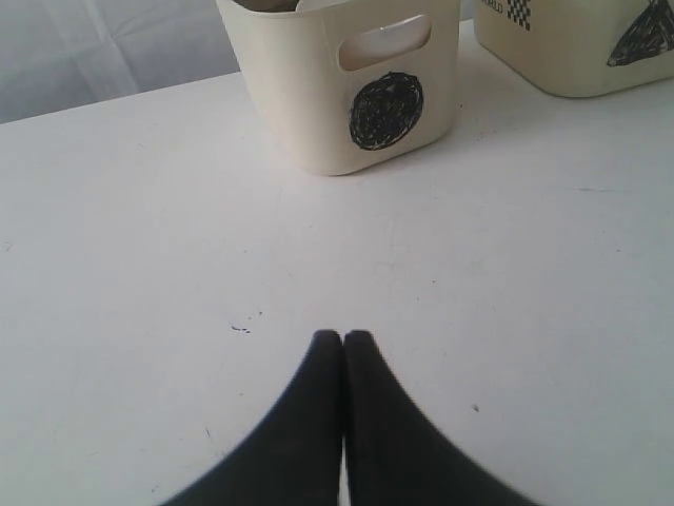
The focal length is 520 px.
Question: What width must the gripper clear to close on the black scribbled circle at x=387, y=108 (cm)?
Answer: Around 6.8 centimeters, I'd say.

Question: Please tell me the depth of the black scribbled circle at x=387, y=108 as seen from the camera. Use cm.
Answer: I'd say 41.9 centimeters.

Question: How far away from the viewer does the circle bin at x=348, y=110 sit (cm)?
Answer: Depth: 40.7 centimeters.

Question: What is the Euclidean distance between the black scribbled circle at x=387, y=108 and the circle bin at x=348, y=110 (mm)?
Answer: Just about 34 millimeters.

